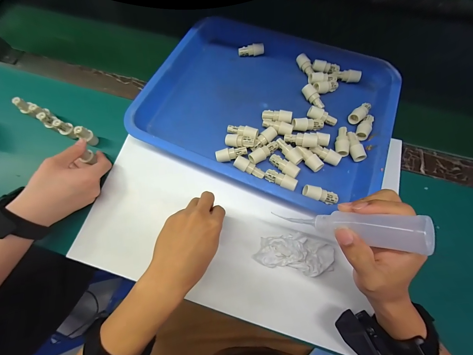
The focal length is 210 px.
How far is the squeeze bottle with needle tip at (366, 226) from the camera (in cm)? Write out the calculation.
Edge pixels: (272, 213), (434, 240)
Physical span ≈ 17.0 cm
Apparent span = √((434 − 272)² + (240 − 213)²) = 164 px
Distance = focal length × physical span / apparent span = 210 × 17.0 / 164 = 21.8 cm
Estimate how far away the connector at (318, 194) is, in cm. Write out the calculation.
Edge pixels: (302, 188), (338, 201)
Physical span ≈ 6.1 cm
Apparent span = √((338 − 302)² + (201 − 188)²) = 38 px
Distance = focal length × physical span / apparent span = 210 × 6.1 / 38 = 33.7 cm
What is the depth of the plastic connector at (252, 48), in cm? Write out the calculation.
Edge pixels: (238, 50), (264, 49)
Physical span ≈ 5.8 cm
Apparent span = √((264 − 238)² + (50 − 49)²) = 26 px
Distance = focal length × physical span / apparent span = 210 × 5.8 / 26 = 46.8 cm
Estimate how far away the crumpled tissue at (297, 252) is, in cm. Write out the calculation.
Edge pixels: (260, 244), (334, 261)
Physical span ≈ 11.7 cm
Apparent span = √((334 − 260)² + (261 − 244)²) = 76 px
Distance = focal length × physical span / apparent span = 210 × 11.7 / 76 = 32.3 cm
